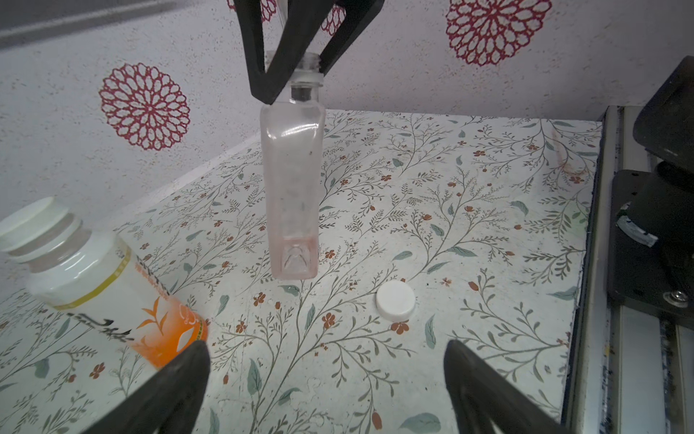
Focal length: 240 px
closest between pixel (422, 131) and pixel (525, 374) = Pixel (525, 374).
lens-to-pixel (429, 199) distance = 14.5 in.
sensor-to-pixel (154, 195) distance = 23.2 in.
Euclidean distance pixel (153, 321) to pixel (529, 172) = 19.8 in.
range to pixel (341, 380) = 8.7 in.
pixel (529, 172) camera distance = 14.3 in.
